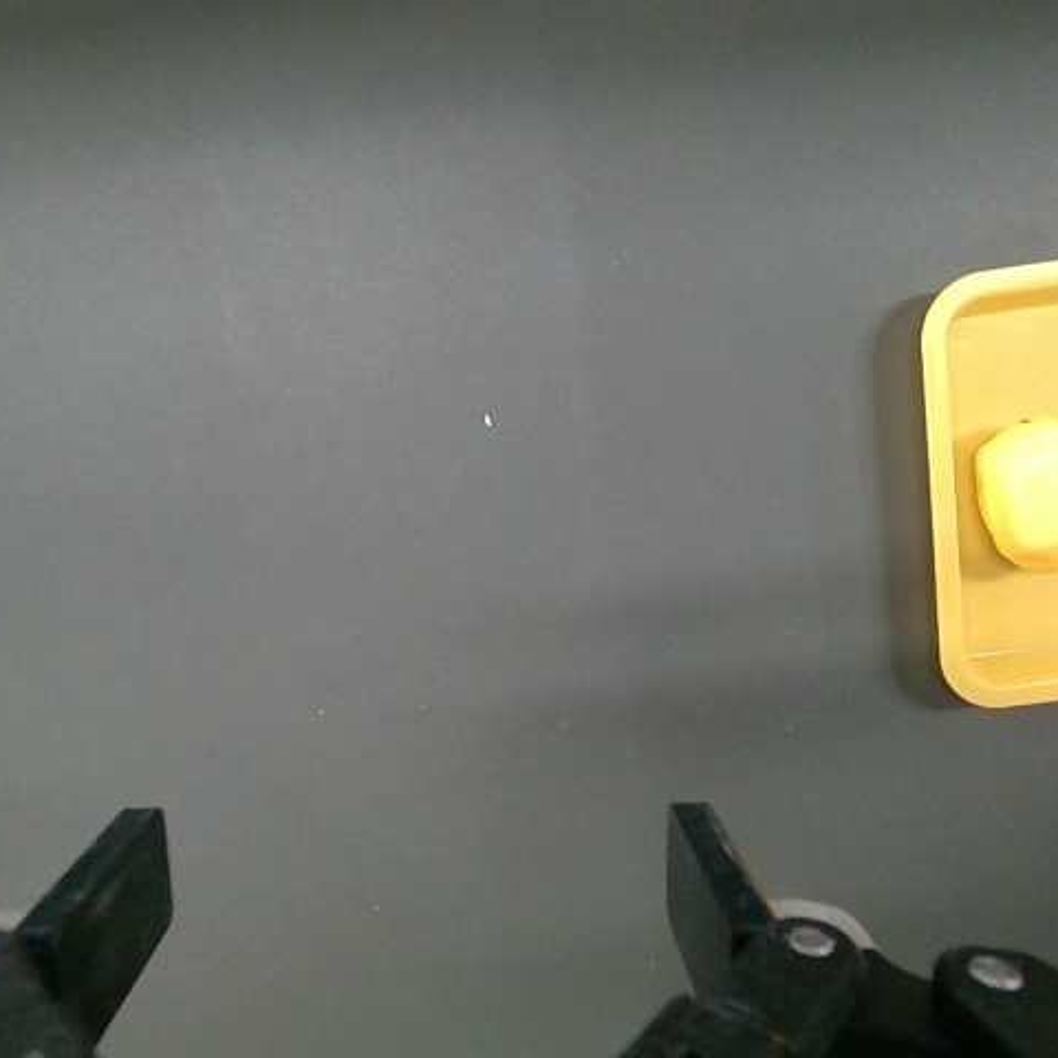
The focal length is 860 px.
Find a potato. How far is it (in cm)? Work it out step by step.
Location: (1034, 490)
Edge pixels: (1022, 420), (1053, 571)
Apparent size = √((1053 - 1022)² + (571 - 420)²) = 154 px
Physical size ≈ 9.0 cm
Distance from the camera = focal length · physical size / apparent size = 860 · 9.0 / 154 = 50.3 cm
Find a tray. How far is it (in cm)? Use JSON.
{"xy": [946, 508], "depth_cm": 50.6}
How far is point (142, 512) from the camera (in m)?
0.54
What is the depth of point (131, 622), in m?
0.55
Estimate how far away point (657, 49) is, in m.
0.50
